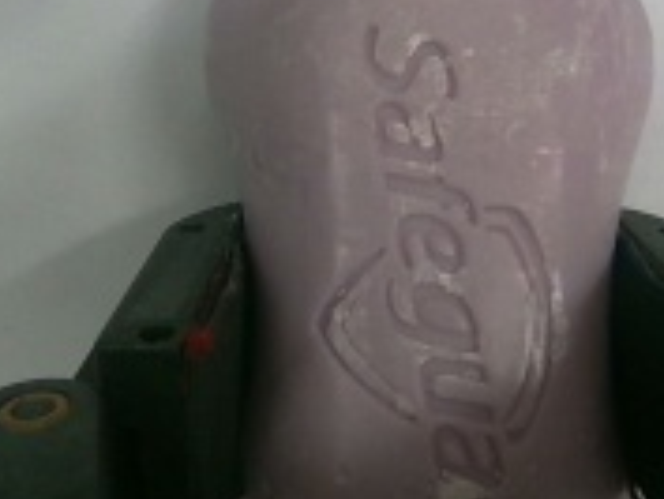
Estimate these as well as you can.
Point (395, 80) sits 80 mm from the camera.
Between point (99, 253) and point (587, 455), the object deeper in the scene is point (99, 253).
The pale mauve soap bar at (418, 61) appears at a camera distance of 80 mm.
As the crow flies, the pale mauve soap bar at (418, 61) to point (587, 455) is 43 mm.
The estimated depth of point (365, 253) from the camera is 80 mm.
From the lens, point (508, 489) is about 79 mm away.
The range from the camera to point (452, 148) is 79 mm.
